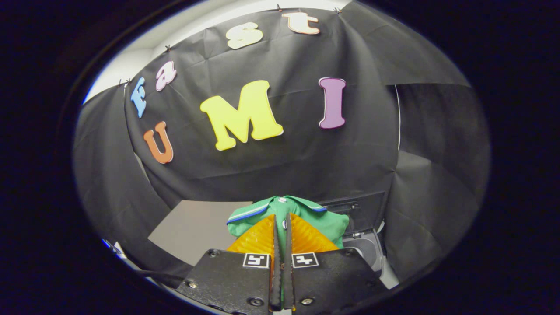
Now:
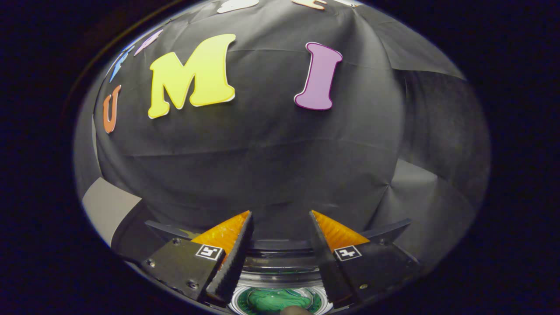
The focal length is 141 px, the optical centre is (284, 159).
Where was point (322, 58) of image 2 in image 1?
[332, 89]
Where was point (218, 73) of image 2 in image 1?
[267, 116]
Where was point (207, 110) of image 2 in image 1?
[264, 140]
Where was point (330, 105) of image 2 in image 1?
[343, 121]
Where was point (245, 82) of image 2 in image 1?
[287, 120]
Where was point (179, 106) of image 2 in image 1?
[244, 141]
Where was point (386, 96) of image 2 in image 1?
[381, 109]
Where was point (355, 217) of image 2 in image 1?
[375, 198]
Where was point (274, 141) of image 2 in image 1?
[311, 152]
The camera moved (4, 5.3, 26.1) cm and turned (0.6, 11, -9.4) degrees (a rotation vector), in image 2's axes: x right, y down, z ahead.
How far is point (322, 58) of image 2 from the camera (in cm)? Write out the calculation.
In image 1: (332, 89)
Lens distortion: too large to triangulate
Depth ≈ 33.0 cm
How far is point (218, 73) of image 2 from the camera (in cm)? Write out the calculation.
In image 1: (267, 116)
Lens distortion: too large to triangulate
Depth ≈ 30.2 cm
